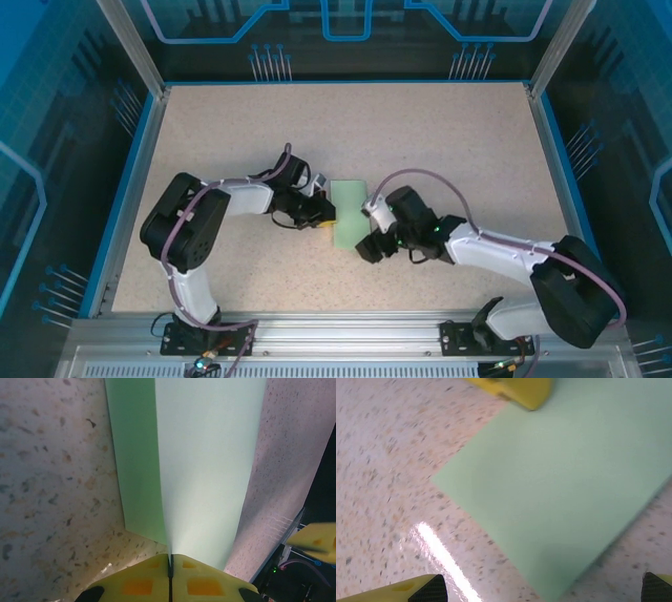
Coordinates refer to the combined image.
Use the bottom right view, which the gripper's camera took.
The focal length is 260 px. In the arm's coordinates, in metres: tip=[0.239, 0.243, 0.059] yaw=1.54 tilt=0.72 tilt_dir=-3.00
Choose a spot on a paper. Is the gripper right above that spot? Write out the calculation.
Paper: at (593, 456)
Where the gripper would land: (558, 577)
Offset right in the picture ≈ 0.023 m
Offset up in the picture ≈ 0.068 m
Picture right, in the arm's axes = (cos(yaw), sin(yaw)) = (cos(1.54), sin(1.54)) = (0.031, 1.000)
Picture up, in the arm's axes = (-sin(yaw), cos(yaw)) = (-1.000, 0.031)
Move = offset right × picture right + offset up × picture up = 0.023 × (0.031, 1.000) + 0.068 × (-1.000, 0.031) = (-0.067, 0.025) m
Target = tip + move = (0.239, 0.243) + (-0.067, 0.025) = (0.172, 0.268) m
Length of the move = √((-0.067)² + 0.025²) = 0.072 m
Lined up (within 0.02 m)? 0.072 ≥ 0.02, so no
